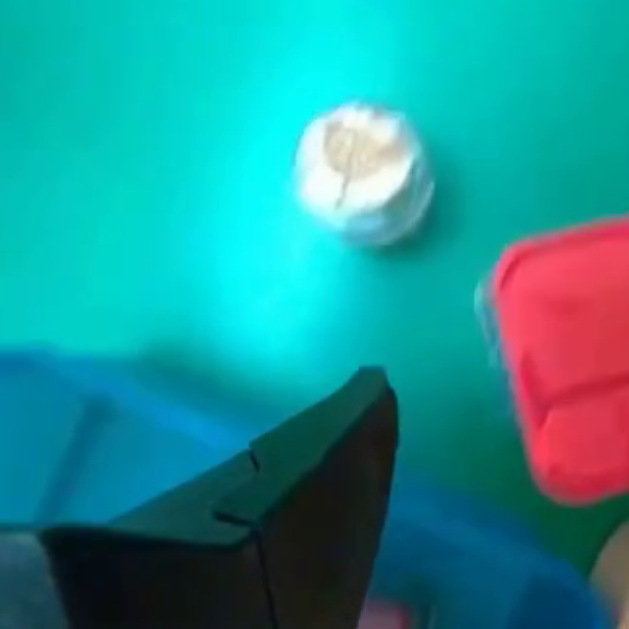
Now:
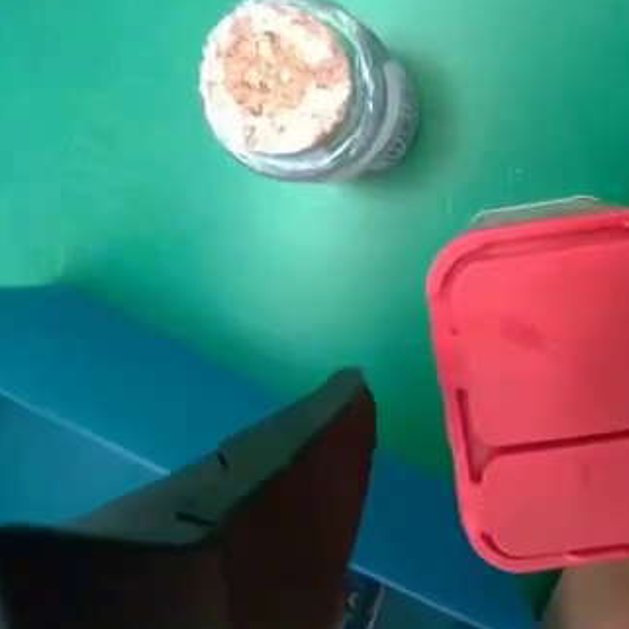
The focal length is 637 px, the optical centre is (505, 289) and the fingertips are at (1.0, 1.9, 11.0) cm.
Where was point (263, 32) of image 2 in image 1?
[348, 129]
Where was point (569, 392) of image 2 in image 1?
[601, 346]
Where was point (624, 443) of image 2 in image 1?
out of view
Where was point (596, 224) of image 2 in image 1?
[607, 228]
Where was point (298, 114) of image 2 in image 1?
[374, 183]
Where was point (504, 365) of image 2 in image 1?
[553, 330]
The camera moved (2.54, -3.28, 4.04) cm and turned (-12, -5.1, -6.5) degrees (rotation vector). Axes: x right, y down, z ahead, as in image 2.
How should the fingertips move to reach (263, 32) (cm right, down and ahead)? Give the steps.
In image 1: (348, 129)
Lens distortion: small
Without the rotation = (348, 129) rotated by (12, 5.1, 6.5) degrees = (425, -34)
Shift in x = 425 − 263 = 162 px
Pixels from centre = 425 − 505 = -80 px
Depth = (focal length × move right − pixels from centre × move ahead) / shift = (637 × 2.54 − (-80) × 4.04) / 162 = (1617.98 − (-323.2)) / 162 = 1941.18 / 162 = 12.0 cm
Right of the camera = (x − centre x) × depth / focal length = (263 − 505) × 12.0 / 637 = -4.6 cm
Down from the camera = (y − centre y) × depth / focal length = (32 − 289) × 12.0 / 637 = -4.8 cm
From the fingertips = (right, down, depth) − fingertips = (-4.6, -4.8, 12.0) − (1.0, 1.9, 11.0) = (-5.6, -6.7, 1.0) cm
If I closed now, would that point be between the fingertips? no
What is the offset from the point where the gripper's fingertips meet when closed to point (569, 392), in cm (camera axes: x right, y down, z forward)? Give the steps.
In image 1: (601, 346)
Lens distortion: small
Without the rotation = (601, 346) rotated by (12, 5.1, 6.5) degrees = (661, 226)
Shift in y = 226 − 392 = -166 px
Pixels from centre = 226 − 289 = -63 px
Depth = (focal length × move down − pixels from centre × move ahead) / shift = (637 × (-3.28) − (-63) × 4.04) / (-166) = (-2089.36 − (-254.52)) / (-166) = -1834.84 / (-166) = 11.1 cm
Right of the camera = (x − centre x) × depth / focal length = (569 − 505) × 11.1 / 637 = 1.1 cm
Down from the camera = (y − centre y) × depth / focal length = (392 − 289) × 11.1 / 637 = 1.8 cm
From the fingertips = (right, down, depth) − fingertips = (1.1, 1.8, 11.1) − (1.0, 1.9, 11.0) = (0.1, -0.1, 0.1) cm
If I closed now, would that point be between the fingertips? yes
